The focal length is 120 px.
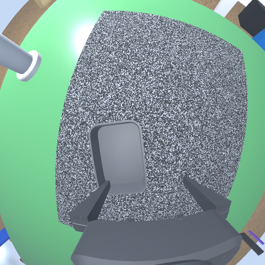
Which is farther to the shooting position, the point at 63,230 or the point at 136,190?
the point at 63,230

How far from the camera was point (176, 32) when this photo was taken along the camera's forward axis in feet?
0.703

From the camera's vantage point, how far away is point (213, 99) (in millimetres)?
216

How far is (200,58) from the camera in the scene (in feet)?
0.704

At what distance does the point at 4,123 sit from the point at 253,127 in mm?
719

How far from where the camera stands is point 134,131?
0.219 metres

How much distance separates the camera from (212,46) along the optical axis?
0.212 metres

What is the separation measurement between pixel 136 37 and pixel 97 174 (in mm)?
287

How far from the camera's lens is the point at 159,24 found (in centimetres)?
21.5

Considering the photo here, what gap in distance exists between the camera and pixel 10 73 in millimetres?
228

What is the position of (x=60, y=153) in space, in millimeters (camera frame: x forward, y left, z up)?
(227, 152, -44)

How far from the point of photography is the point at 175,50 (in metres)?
0.216

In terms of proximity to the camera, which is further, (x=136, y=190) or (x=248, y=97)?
(x=248, y=97)

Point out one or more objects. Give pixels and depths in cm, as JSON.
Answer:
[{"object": "tray", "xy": [119, 156], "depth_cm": 22.1}]

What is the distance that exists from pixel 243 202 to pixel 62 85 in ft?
1.908

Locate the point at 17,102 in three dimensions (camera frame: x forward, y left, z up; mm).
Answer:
(229, 320, 84)

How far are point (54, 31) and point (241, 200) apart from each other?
73.3 cm
